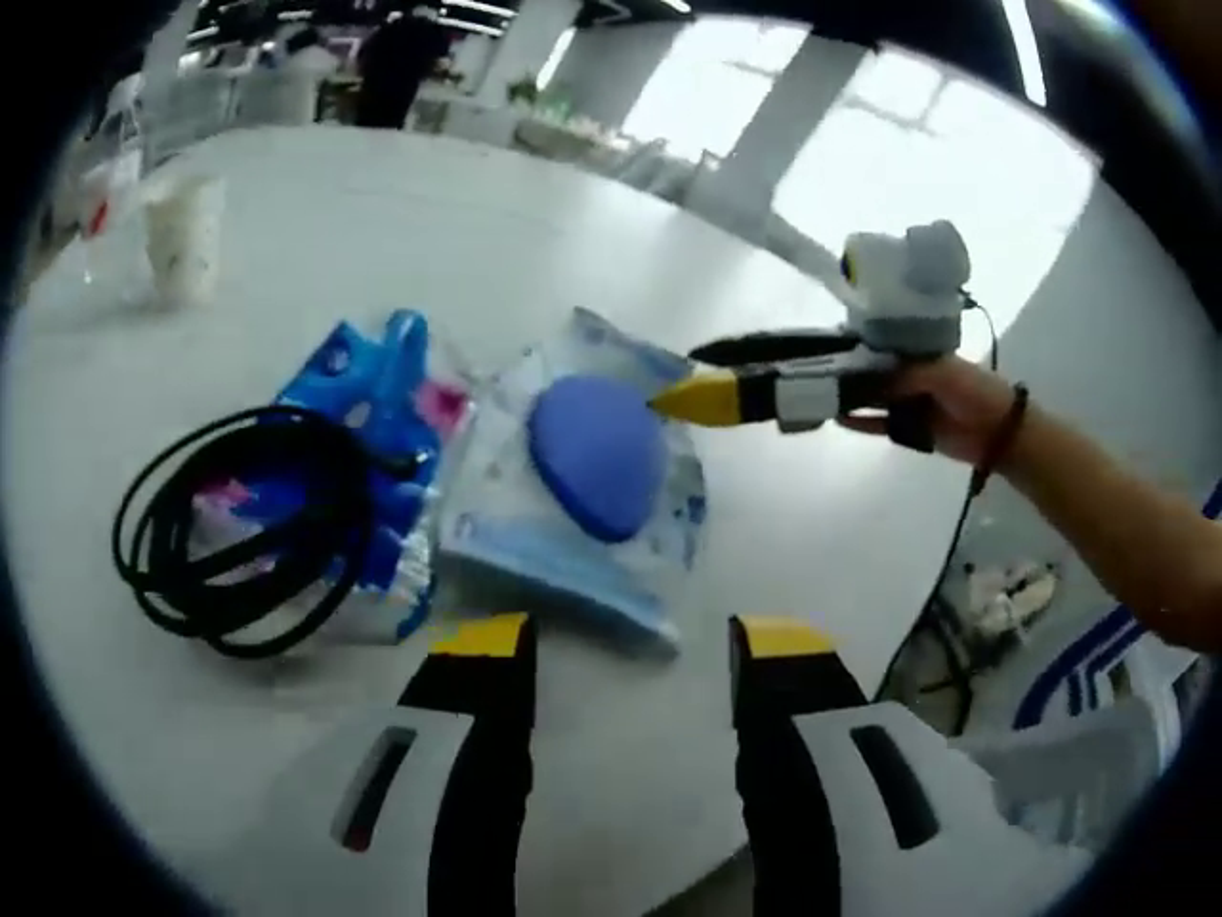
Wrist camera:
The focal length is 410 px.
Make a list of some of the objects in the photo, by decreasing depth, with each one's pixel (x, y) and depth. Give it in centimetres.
blue oval object: [594, 442], 20.2 cm
blue plastic package: [629, 575], 16.2 cm
blue plastic package: [382, 388], 14.7 cm

